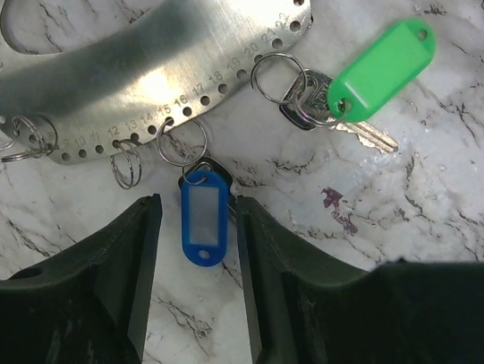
For the shiny metal key at [373, 138] to get to the grey metal plate at [184, 57], it must be dragged across the image to the left.
Toward the green key at [405, 48], the shiny metal key at [373, 138] must move in the image in this vertical direction: up.
The way the shiny metal key at [373, 138] must go, vertically in the frame, to land at the grey metal plate at [184, 57] is up.
As viewed by the camera, the green key at [405, 48] sits, relative to the gripper fingers, on the right.
